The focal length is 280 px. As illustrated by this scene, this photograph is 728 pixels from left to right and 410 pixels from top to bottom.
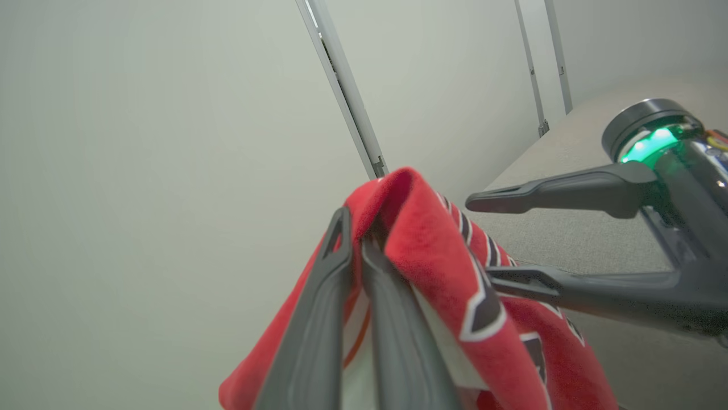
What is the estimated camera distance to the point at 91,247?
0.444 m

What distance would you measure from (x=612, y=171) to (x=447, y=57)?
97.6cm

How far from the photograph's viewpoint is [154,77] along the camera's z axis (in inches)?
19.22

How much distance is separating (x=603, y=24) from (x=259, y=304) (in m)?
1.486

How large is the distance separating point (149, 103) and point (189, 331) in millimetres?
437

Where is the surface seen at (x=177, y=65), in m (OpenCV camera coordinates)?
(-0.349, -0.244, 0.509)

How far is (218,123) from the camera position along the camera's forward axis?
1.821ft

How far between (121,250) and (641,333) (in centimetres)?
78.1

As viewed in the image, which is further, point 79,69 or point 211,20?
point 211,20

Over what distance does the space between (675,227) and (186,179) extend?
629 millimetres

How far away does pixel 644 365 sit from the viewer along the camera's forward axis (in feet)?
1.086

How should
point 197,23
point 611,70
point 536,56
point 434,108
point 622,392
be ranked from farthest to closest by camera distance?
point 536,56, point 611,70, point 434,108, point 197,23, point 622,392

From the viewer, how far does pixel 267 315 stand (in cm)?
62.6

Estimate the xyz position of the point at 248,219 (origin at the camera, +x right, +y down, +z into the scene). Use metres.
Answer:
(-0.249, 0.051, 0.596)

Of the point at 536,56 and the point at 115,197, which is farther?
the point at 536,56

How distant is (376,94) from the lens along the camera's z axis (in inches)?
31.15

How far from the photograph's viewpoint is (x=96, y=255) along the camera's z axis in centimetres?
44.8

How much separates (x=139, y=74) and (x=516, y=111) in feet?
4.459

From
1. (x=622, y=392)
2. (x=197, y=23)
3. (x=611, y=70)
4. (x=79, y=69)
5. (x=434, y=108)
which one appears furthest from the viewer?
(x=611, y=70)

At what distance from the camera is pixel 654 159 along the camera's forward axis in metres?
0.128

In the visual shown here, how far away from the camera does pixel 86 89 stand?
433 mm

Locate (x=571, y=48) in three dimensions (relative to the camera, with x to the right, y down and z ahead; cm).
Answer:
(86.8, -61.7, 113.3)

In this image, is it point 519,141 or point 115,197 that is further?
point 519,141
